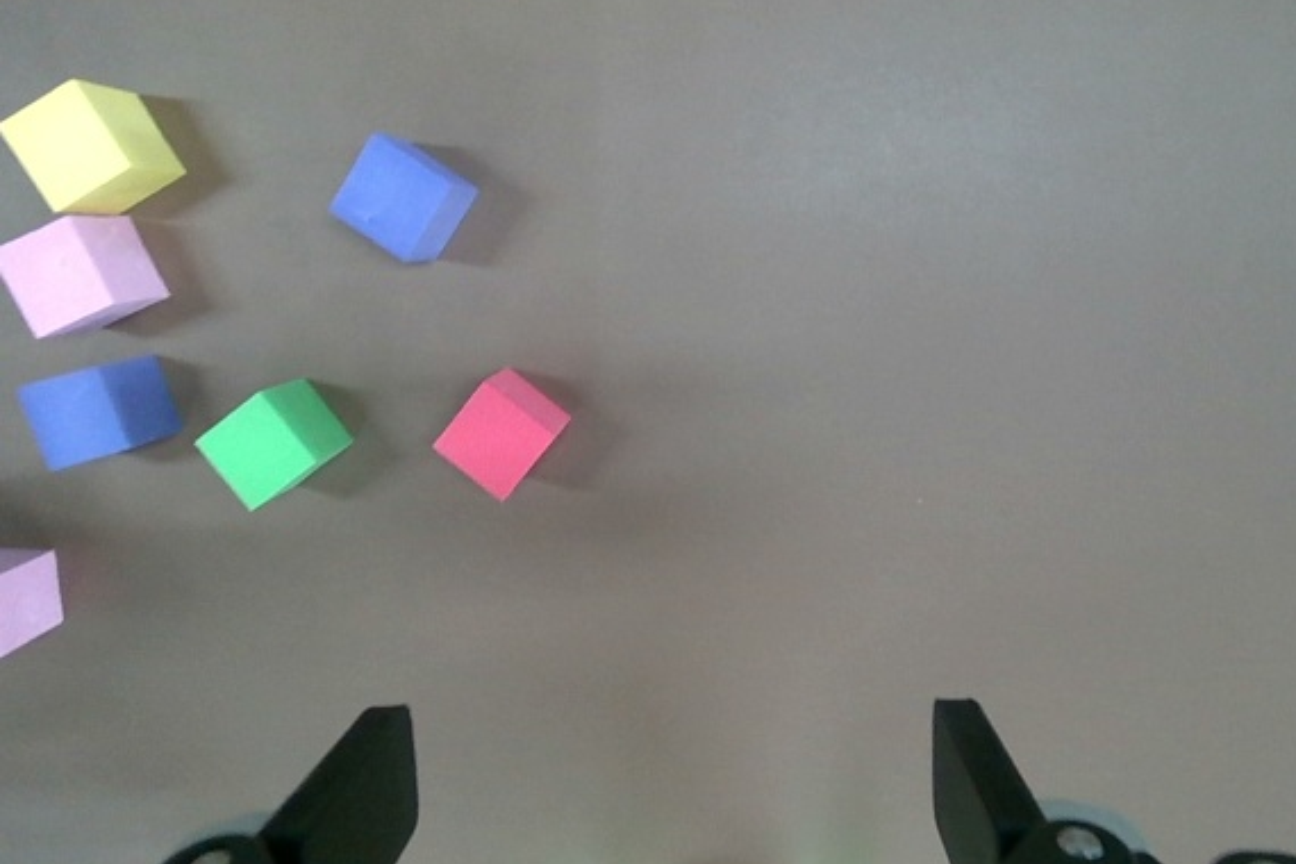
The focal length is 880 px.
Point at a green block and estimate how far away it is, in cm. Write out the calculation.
Pixel: (269, 444)
Edge pixels: (244, 402), (301, 478)
Span in pixels = √((301 − 244)² + (478 − 402)²) = 95 px
Actual span ≈ 6.3 cm
Distance = focal length × actual span ÷ span in pixels = 880 × 6.3 ÷ 95 = 58.4 cm
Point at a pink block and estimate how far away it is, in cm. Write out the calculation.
Pixel: (508, 426)
Edge pixels: (468, 473), (535, 390)
Span in pixels = √((535 − 468)² + (473 − 390)²) = 107 px
Actual span ≈ 7.3 cm
Distance = focal length × actual span ÷ span in pixels = 880 × 7.3 ÷ 107 = 60.0 cm
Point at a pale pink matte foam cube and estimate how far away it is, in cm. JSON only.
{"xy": [28, 569], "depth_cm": 63.8}
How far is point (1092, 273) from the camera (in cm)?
62.2
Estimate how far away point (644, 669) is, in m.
0.681
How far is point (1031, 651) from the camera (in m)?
0.673
